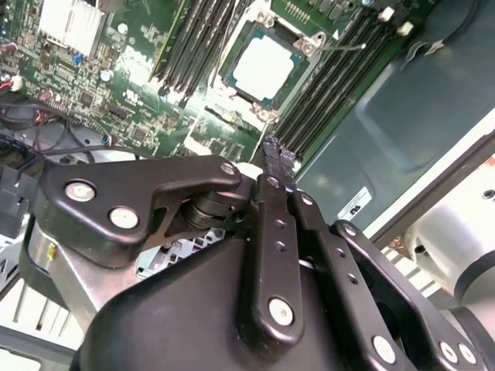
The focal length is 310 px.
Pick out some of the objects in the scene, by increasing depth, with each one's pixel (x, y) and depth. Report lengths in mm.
- black memory slot: [192, 22], 254 mm
- silver metal heatsink: [77, 25], 255 mm
- black memory slot: [203, 32], 258 mm
- black memory slot: [211, 40], 262 mm
- black memory slot: [204, 61], 271 mm
- black memory slot: [344, 70], 271 mm
- green motherboard: [162, 77], 275 mm
- black memory slot: [327, 82], 276 mm
- black memory slot: [289, 120], 296 mm

